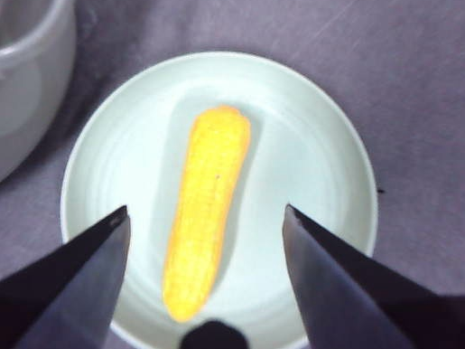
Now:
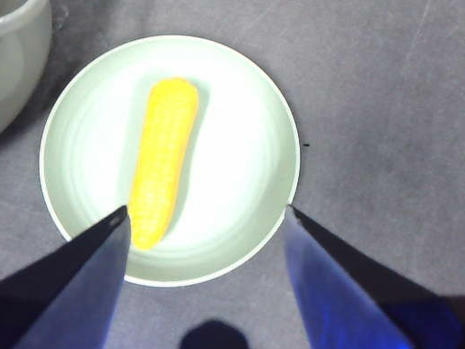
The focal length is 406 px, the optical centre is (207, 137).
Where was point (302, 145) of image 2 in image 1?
[377, 191]
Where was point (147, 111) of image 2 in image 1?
[189, 150]
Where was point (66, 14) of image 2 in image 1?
[94, 20]
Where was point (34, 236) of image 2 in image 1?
hidden
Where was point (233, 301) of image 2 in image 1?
out of view
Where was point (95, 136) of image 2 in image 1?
[125, 172]
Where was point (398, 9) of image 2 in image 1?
out of view
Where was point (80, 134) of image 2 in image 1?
[108, 169]
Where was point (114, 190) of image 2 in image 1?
[146, 238]
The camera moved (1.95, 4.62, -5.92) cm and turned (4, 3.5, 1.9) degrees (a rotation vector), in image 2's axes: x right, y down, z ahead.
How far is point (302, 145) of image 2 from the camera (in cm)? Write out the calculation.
In image 1: (377, 191)
Lens distortion: small
Without the rotation = (377, 191) rotated by (-4, -3.5, -1.9) degrees = (352, 213)
Disparity in y = 213 - 145 = 68 px
Pixels from centre = 213 - 137 = 76 px
Depth = (focal length * move down - pixels from centre * move ahead) / disparity = (406 * 4.62 - 76 * (-5.92)) / 68 = (1875.72 - (-449.92)) / 68 = 2325.64 / 68 = 34.2 cm
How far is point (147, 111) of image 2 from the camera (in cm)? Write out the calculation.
In image 1: (189, 150)
Lens distortion: small
Without the rotation = (189, 150) rotated by (-4, -3.5, -1.9) degrees = (165, 180)
Disparity in y = 180 - 111 = 69 px
Pixels from centre = 180 - 137 = 43 px
Depth = (focal length * move down - pixels from centre * move ahead) / disparity = (406 * 4.62 - 43 * (-5.92)) / 69 = (1875.72 - (-254.56)) / 69 = 2130.28 / 69 = 30.9 cm
